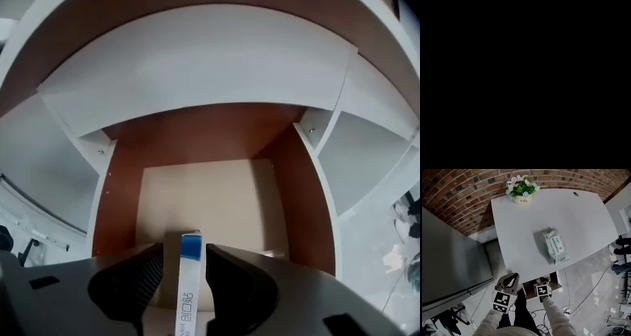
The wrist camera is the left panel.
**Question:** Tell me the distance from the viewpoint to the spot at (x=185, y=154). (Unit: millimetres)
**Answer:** 208 mm

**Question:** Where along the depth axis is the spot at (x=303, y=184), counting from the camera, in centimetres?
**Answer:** 15.5 cm

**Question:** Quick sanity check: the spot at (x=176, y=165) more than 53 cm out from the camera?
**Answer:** no

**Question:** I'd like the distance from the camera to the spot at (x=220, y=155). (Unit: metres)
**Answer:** 0.220 m

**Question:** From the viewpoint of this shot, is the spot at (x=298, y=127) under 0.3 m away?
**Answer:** yes

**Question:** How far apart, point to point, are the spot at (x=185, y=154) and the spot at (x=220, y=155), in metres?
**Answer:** 0.060 m

